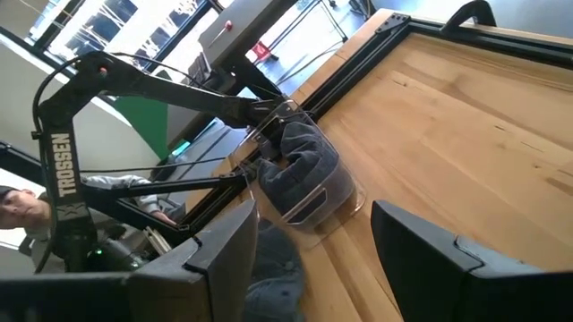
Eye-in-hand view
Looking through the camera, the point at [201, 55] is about 1.24 meters away.
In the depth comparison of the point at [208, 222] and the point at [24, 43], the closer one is the point at [208, 222].
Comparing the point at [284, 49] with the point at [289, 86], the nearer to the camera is the point at [289, 86].
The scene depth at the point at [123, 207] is 0.63 meters.
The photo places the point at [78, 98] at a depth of 0.42 meters.
